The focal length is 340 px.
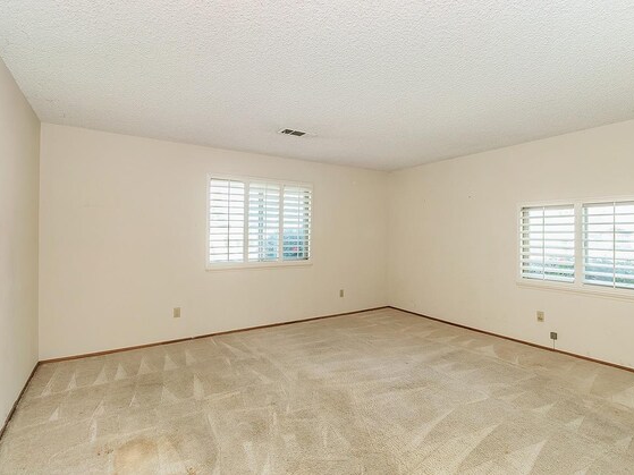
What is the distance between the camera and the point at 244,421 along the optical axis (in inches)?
94.8

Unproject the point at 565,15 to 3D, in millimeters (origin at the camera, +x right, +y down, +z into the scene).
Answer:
(1260, -1127, 1713)

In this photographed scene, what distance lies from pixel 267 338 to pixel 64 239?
2472mm

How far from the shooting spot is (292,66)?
7.50 feet

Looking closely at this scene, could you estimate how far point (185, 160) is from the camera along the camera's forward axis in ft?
14.0

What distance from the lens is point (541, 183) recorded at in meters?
3.96

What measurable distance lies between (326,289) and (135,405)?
3241 mm

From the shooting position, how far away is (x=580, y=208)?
3.64 m

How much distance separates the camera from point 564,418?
2424 millimetres

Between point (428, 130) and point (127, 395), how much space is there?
3.76m

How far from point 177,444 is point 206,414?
367mm

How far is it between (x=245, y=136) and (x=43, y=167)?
2048 mm

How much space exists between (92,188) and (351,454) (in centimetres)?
363

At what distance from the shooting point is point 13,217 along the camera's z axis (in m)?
2.58

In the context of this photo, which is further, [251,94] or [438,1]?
[251,94]

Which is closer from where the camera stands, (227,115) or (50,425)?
(50,425)

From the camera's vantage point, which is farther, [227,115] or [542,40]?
[227,115]

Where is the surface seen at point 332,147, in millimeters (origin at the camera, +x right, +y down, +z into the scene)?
(209, -1161, 4423)

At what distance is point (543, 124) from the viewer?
11.2ft

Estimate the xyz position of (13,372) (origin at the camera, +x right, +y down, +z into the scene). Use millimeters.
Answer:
(-2260, 1004, 2581)

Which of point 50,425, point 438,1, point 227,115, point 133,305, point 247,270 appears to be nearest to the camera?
point 438,1

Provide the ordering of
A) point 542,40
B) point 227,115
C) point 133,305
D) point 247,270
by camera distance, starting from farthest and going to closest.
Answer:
1. point 247,270
2. point 133,305
3. point 227,115
4. point 542,40

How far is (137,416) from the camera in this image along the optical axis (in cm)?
247
